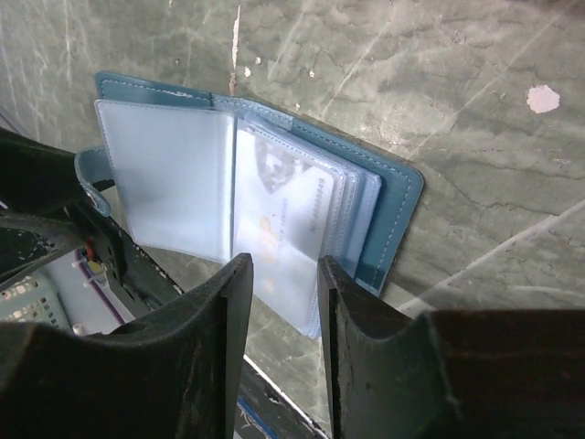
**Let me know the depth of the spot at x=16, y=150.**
approximately 204 millimeters

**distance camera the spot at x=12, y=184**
approximately 212 millimeters

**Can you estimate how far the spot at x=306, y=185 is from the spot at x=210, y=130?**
approximately 55 millimeters

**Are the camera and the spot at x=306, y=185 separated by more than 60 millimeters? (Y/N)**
Y

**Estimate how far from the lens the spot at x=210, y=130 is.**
approximately 164 millimeters

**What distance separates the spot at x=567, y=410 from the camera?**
approximately 29 millimeters

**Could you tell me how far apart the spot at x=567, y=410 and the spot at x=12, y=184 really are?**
approximately 269 millimeters

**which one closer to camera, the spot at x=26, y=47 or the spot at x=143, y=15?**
the spot at x=143, y=15

